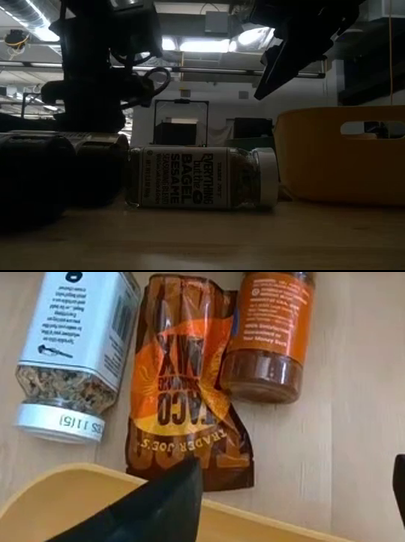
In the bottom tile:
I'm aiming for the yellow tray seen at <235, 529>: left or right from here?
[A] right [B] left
B
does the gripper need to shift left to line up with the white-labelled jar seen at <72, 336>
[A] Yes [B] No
A
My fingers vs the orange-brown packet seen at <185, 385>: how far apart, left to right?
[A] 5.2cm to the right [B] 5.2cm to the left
B
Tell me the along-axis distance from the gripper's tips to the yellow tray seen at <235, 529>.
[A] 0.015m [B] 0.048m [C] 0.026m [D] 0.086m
D
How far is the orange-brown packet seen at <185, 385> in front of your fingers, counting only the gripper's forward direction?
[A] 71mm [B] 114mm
B
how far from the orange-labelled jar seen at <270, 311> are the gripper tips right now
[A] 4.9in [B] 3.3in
A
